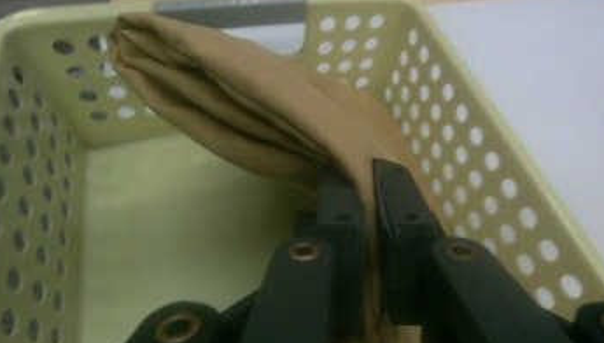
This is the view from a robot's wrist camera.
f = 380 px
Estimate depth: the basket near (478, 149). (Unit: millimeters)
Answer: 178 mm
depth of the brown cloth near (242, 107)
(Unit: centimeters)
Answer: 11.5 cm
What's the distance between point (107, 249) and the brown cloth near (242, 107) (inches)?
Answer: 5.2 in
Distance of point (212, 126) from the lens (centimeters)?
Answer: 12.4 cm
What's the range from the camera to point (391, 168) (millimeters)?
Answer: 105 mm
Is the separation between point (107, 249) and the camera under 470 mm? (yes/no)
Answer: Yes
